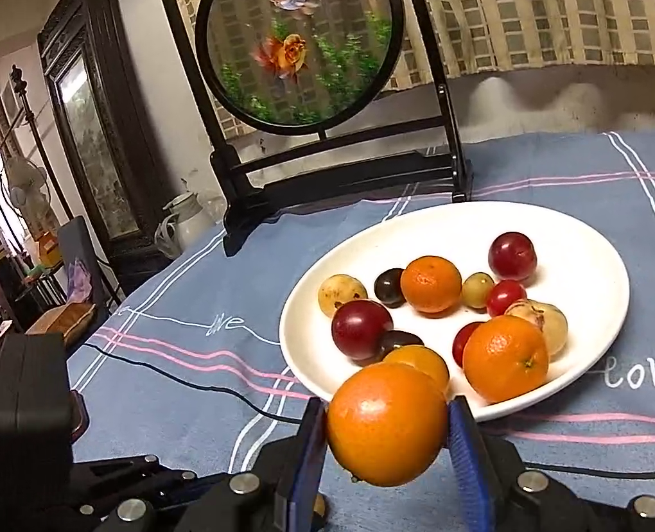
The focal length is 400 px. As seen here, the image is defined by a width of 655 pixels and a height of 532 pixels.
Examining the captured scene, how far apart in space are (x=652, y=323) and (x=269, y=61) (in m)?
0.52

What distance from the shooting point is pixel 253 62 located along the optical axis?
490mm

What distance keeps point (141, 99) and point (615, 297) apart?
1.79 meters

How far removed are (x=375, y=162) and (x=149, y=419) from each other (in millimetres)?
401

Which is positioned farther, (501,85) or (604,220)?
(501,85)

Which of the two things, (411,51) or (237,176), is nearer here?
(237,176)

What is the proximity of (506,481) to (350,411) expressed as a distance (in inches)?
1.88

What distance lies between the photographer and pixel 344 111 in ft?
1.58

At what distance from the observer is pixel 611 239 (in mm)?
274

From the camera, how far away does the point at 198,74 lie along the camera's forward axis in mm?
525

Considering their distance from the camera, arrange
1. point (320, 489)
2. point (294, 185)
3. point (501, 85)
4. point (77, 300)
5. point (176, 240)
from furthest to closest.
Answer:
point (77, 300) > point (176, 240) > point (501, 85) > point (294, 185) > point (320, 489)

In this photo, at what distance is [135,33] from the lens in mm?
1325

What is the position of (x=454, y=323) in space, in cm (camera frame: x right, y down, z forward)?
(9.0, 4.0, 26.7)

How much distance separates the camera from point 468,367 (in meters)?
0.18

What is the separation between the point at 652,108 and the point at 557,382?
3.417 feet

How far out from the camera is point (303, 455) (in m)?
0.09

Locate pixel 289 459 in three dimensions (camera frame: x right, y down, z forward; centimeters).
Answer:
(-1.0, 4.5, 8.6)

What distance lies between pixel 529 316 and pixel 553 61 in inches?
35.38

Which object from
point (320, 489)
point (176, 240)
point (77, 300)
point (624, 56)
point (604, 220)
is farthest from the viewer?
point (77, 300)

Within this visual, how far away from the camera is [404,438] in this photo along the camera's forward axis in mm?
98

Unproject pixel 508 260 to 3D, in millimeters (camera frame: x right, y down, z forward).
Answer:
(130, -6, 265)

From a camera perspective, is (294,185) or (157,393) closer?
(157,393)

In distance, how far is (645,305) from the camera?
0.20 m
